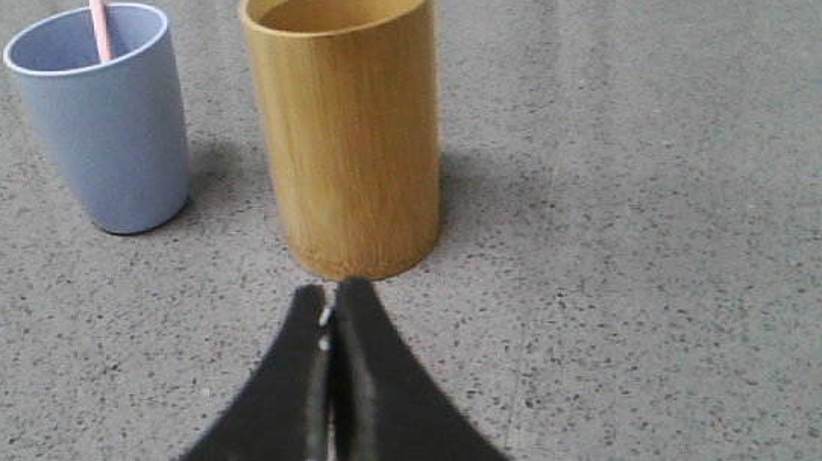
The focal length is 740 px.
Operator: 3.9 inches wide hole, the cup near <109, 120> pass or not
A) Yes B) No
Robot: A
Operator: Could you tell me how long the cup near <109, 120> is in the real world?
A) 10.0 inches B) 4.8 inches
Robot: B
